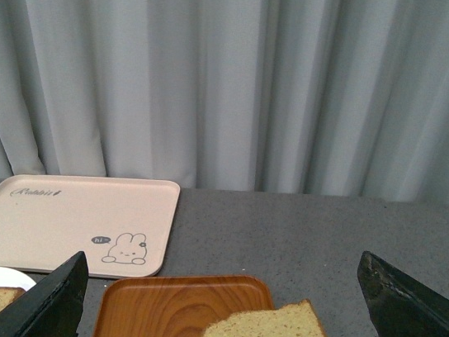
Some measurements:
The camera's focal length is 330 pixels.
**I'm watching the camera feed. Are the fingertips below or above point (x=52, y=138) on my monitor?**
The fingertips appear below point (x=52, y=138) in the 2D image.

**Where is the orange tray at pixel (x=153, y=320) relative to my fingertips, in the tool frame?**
Shift 2.2 inches left, 11.3 inches down and 7.9 inches forward.

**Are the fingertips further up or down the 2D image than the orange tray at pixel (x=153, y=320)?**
The fingertips are further up in the 2D image.

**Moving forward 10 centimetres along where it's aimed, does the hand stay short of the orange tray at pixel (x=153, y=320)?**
yes

